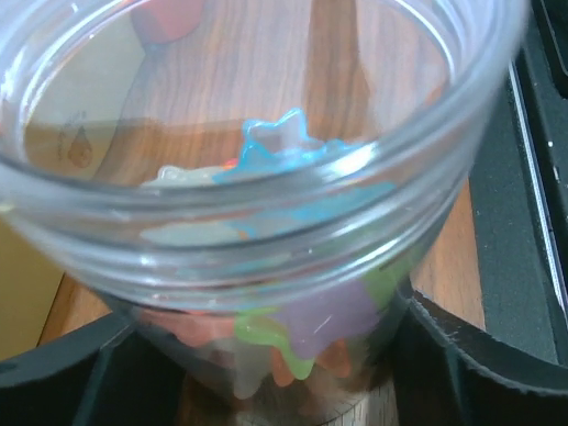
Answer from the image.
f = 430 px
[request] Tell me which of pixel x=509, y=374 and pixel x=296, y=419 is more distant from the lens.
[reply] pixel x=296, y=419
[request] Tell me which of pixel x=545, y=374 and pixel x=12, y=305 is more distant from the lens.
[reply] pixel x=12, y=305
[request] Tell me which of pixel x=424, y=268 and pixel x=291, y=377 is more distant from the lens.
[reply] pixel x=424, y=268
[request] What's the length of the vector from pixel x=545, y=374 to pixel x=12, y=305 in cm? A rough figure will do. Just the number.
[reply] 15
[request] What's the camera's distance to pixel x=467, y=232 in cm? A rough figure will do. Just the number.
[reply] 16
